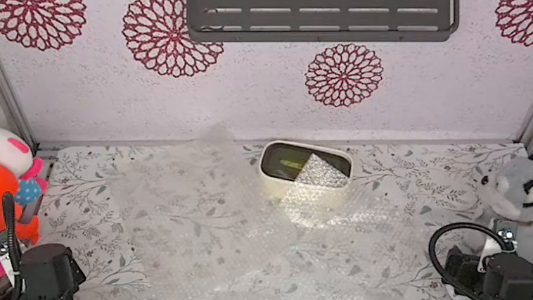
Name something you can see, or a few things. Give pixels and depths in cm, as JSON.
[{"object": "grey raccoon plush toy", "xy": [516, 197], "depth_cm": 89.5}]
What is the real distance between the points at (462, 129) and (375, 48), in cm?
33.8
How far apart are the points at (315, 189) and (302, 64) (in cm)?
27.8
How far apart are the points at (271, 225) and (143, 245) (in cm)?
26.4
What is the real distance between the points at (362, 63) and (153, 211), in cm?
55.0
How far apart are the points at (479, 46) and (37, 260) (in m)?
0.943
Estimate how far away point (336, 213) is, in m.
1.094
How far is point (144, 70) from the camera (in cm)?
112.9
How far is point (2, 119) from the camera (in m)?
1.175
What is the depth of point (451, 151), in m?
1.240
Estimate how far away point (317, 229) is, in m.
1.088
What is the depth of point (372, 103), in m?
1.213
